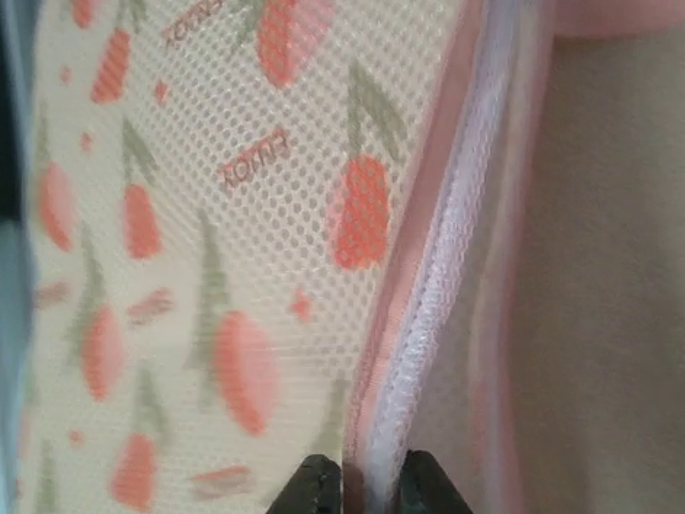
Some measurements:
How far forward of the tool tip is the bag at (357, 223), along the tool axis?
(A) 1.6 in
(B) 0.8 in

(A) 1.6 in

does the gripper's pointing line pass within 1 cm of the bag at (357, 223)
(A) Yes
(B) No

(B) No

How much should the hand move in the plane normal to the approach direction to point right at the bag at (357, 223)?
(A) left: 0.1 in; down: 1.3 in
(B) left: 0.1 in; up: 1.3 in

(B) left: 0.1 in; up: 1.3 in

